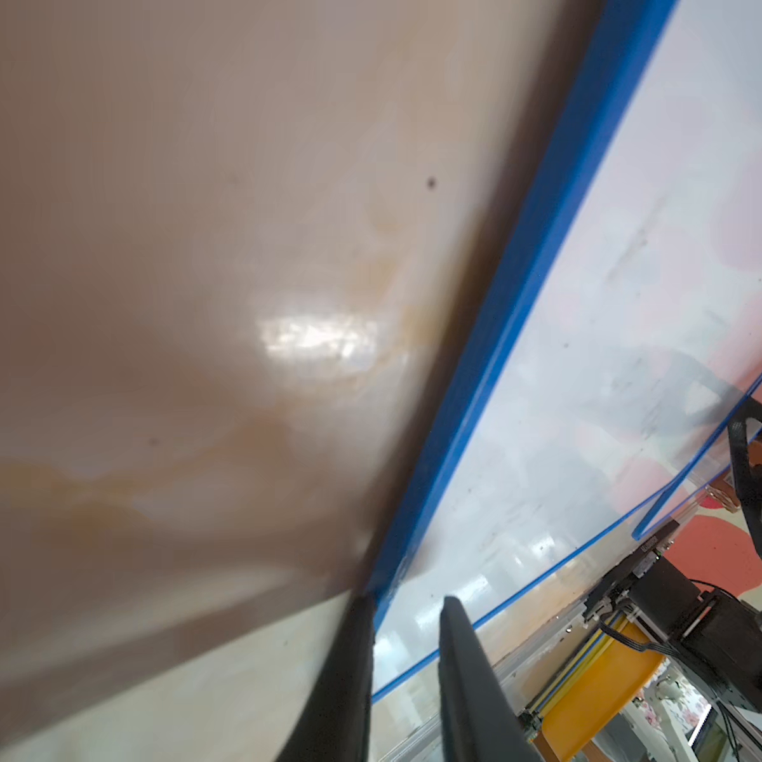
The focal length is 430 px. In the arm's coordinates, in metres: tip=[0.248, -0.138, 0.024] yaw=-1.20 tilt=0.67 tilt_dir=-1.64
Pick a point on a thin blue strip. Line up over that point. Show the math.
Thin blue strip: at (627, 30)
Where the gripper would land: (387, 577)
Error right in the picture ≈ 0.032 m
Error up in the picture ≈ 0.096 m
Picture right, in the arm's axes = (cos(yaw), sin(yaw)) = (cos(-1.20), sin(-1.20)) = (0.362, -0.932)
Picture up, in the arm's axes = (-sin(yaw), cos(yaw)) = (0.932, 0.362)
Move = error right × picture right + error up × picture up = 0.032 × (0.362, -0.932) + 0.096 × (0.932, 0.362) = (0.101, 0.005) m
Target = tip + move = (0.248, -0.138) + (0.101, 0.005) = (0.349, -0.133) m
Distance to move = √(0.101² + 0.005²) = 0.101 m
Lined up before the move (within 0.02 m)? 0.101 ≥ 0.02, so no
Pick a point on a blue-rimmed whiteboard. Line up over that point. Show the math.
Blue-rimmed whiteboard: at (745, 138)
Where the gripper would land: (387, 577)
Error right in the picture ≈ 0.074 m
Error up in the picture ≈ 0.079 m
Picture right, in the arm's axes = (cos(yaw), sin(yaw)) = (cos(-1.20), sin(-1.20)) = (0.362, -0.932)
Picture up, in the arm's axes = (-sin(yaw), cos(yaw)) = (0.932, 0.362)
Move = error right × picture right + error up × picture up = 0.074 × (0.362, -0.932) + 0.079 × (0.932, 0.362) = (0.100, -0.040) m
Target = tip + move = (0.248, -0.138) + (0.100, -0.040) = (0.348, -0.178) m
Distance to move = √(0.100² + (-0.040)²) = 0.108 m
Lined up before the move (within 0.02 m)? 0.108 ≥ 0.02, so no
